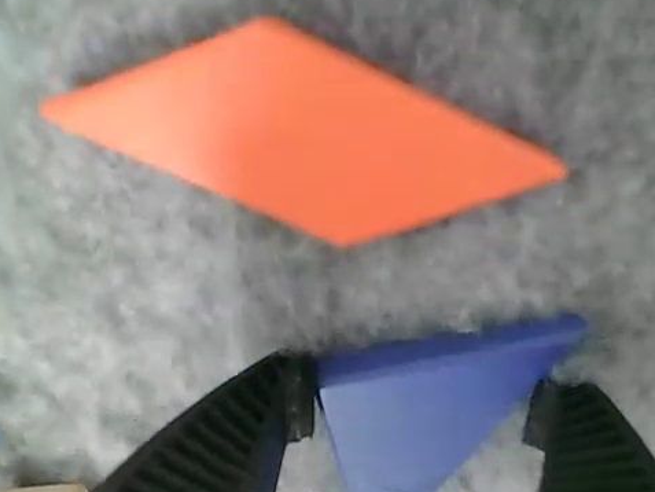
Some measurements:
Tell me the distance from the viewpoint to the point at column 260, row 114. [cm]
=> 8.9
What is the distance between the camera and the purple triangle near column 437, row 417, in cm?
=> 11.1
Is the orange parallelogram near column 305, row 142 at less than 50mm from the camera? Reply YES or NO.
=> NO
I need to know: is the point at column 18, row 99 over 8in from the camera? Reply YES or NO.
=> NO
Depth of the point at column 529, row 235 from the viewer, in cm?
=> 10.2
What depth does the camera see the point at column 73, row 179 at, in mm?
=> 103
